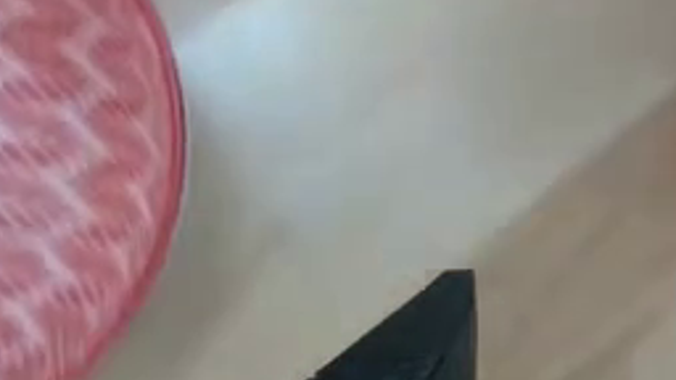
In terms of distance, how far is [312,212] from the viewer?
0.758 ft

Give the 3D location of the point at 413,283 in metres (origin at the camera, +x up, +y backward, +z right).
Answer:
(-0.025, -0.232, 0.021)

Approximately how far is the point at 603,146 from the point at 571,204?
0.02 meters

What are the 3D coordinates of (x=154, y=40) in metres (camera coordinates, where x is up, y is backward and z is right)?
(0.030, -0.182, -0.036)

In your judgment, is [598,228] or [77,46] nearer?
[77,46]

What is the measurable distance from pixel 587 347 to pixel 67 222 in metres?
0.14

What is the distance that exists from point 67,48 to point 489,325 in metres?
0.12

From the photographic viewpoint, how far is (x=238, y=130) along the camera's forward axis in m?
0.23

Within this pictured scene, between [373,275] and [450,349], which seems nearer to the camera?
[450,349]

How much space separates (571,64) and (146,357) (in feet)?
0.45

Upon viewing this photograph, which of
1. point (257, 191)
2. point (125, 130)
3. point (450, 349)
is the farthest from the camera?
point (257, 191)

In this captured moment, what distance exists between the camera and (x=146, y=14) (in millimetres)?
182

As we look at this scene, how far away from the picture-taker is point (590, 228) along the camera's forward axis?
23.5 cm

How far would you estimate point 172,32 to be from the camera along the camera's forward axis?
232 millimetres

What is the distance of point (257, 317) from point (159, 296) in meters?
0.02

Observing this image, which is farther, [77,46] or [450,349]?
[77,46]

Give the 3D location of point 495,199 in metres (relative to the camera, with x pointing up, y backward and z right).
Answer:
(-0.003, -0.234, 0.044)

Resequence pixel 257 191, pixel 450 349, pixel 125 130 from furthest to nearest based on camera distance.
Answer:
pixel 257 191
pixel 125 130
pixel 450 349

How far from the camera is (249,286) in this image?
0.751 ft

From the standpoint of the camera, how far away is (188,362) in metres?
0.23

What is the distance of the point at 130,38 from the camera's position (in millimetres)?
181

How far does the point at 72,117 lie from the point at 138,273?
34mm

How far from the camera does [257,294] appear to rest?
9.02 inches
